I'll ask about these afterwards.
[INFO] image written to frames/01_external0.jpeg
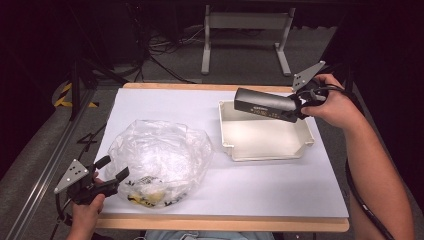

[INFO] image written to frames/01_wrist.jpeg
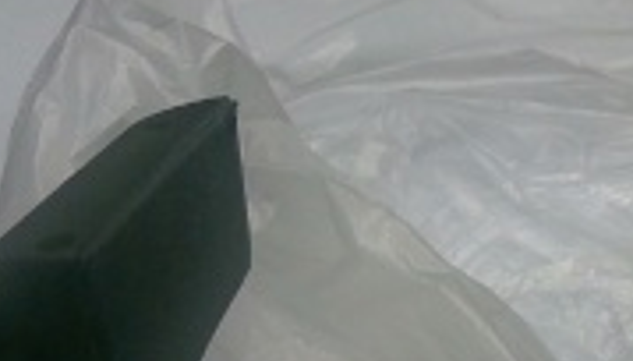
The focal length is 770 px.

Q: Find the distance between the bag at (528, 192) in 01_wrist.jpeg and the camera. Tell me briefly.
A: Looks like 10.1 inches.
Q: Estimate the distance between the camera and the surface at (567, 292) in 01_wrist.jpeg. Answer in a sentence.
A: Its depth is about 8.7 inches.
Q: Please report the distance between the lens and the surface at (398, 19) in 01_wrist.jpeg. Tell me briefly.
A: About 11.2 inches from the camera.
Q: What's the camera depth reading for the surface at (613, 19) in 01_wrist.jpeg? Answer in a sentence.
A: I'd estimate 11.6 inches.
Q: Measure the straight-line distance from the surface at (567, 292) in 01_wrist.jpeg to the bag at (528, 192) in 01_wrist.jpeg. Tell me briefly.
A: Looks like 1.9 inches.
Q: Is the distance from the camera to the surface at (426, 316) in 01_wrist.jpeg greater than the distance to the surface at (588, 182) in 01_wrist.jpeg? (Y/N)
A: N
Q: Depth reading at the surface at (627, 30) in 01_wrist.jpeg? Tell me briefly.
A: Maybe 11.6 inches.
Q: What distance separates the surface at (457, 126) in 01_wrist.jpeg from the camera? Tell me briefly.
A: Roughly 11.1 inches.
